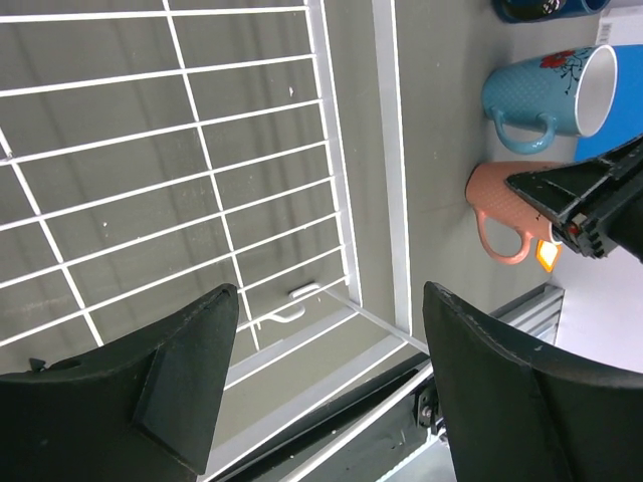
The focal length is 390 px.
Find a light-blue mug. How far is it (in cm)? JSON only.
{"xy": [559, 92], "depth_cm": 35.2}
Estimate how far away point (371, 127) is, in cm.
34.3
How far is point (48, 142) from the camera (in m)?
0.21
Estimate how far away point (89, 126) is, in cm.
21.8
